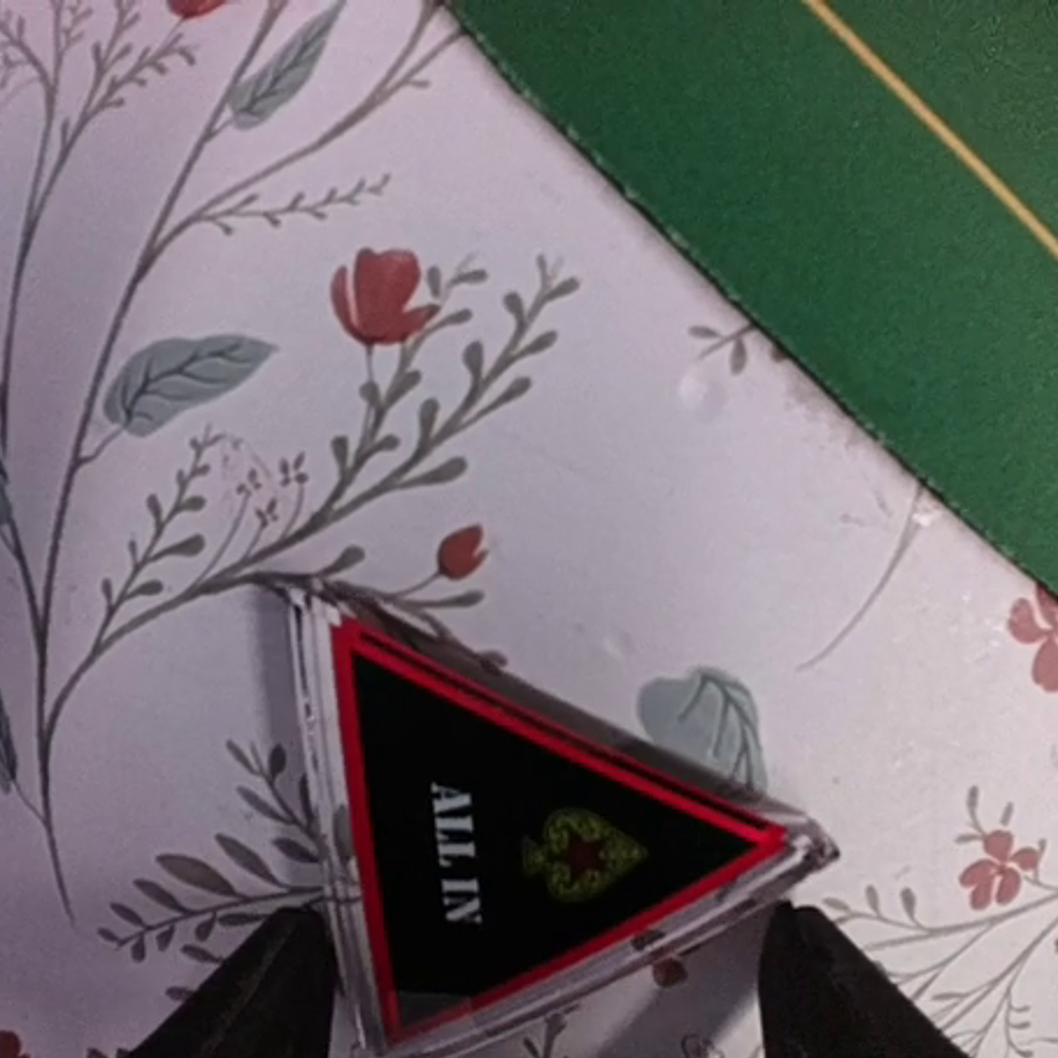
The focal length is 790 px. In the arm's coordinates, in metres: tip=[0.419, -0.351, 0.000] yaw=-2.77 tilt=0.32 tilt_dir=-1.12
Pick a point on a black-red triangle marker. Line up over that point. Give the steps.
Black-red triangle marker: pixel (529, 854)
Spot straight below the gripper: (547, 948)
Error right in the image: about -0.002 m
Error up in the image: about 0.017 m
Image right, in the arm's axes = (cos(yaw), sin(yaw)) = (cos(-2.77), sin(-2.77)) = (-0.932, -0.363)
Image up, in the arm's axes = (-sin(yaw), cos(yaw)) = (0.363, -0.932)
Move = error right * image right + error up * image up = -0.002 * (-0.932, -0.363) + 0.017 * (0.363, -0.932) = (0.008, -0.015) m
New position = tip + move = (0.419, -0.351) + (0.008, -0.015) = (0.427, -0.366) m
Distance to move = sqrt(0.008^2 + (-0.015)^2) = 0.017 m
Lined up already (within 0.02 m)? 0.017 < 0.02, so yes
